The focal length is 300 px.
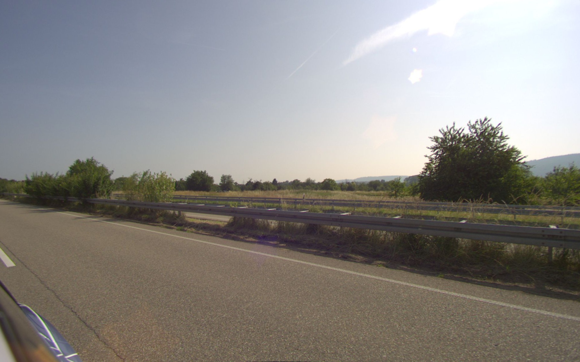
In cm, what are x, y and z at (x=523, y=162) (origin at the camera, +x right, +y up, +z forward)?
(2719, 196, 3440)

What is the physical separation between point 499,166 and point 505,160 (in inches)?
55.8

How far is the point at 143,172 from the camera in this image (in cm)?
1650

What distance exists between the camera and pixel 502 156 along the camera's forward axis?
35.3 meters

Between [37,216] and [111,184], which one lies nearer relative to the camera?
[37,216]

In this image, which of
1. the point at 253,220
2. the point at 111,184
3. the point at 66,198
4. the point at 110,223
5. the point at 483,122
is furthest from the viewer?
the point at 483,122

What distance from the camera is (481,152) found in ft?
116

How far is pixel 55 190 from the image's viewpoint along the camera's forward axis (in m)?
24.0

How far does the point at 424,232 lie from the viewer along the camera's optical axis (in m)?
5.96

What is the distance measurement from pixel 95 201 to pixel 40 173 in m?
21.8

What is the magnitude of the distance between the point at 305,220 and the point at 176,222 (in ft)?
21.4

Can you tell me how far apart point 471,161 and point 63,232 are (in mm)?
36026

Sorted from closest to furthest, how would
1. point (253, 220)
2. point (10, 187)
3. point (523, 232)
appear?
point (523, 232) → point (253, 220) → point (10, 187)

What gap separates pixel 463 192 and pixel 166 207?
1235 inches

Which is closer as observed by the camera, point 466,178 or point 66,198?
point 66,198

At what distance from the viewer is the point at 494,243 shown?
5507 mm

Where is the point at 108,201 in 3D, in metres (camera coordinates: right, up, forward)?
(-10.18, -1.23, 17.34)

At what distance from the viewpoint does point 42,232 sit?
993cm

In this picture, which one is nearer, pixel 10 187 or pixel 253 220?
pixel 253 220

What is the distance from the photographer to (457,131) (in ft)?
125

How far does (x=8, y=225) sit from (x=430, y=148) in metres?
42.9

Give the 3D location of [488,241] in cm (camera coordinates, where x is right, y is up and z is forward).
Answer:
(377, -111, 559)

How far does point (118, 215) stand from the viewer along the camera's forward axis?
1628cm
